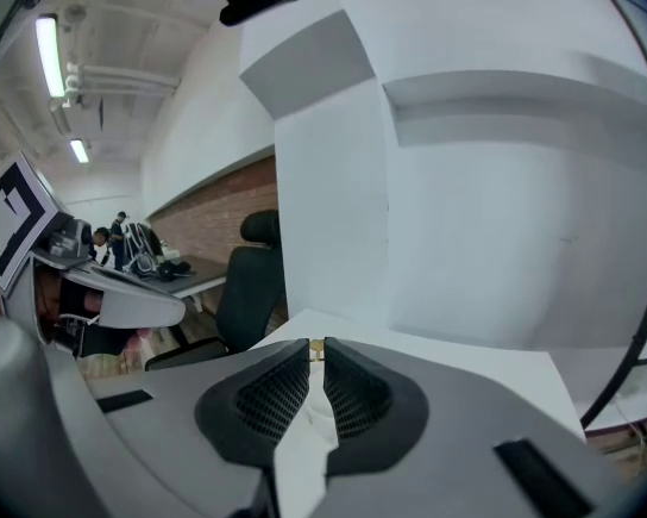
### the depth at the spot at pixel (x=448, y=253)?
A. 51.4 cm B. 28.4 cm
A.

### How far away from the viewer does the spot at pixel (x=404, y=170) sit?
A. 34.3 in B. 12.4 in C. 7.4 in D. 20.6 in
D.

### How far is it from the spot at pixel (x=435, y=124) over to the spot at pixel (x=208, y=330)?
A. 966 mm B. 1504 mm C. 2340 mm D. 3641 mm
C.

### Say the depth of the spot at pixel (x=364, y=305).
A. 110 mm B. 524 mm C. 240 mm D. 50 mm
B.

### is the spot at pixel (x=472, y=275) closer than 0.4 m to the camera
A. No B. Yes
A.

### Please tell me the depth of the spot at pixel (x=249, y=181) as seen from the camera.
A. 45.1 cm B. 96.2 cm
B.

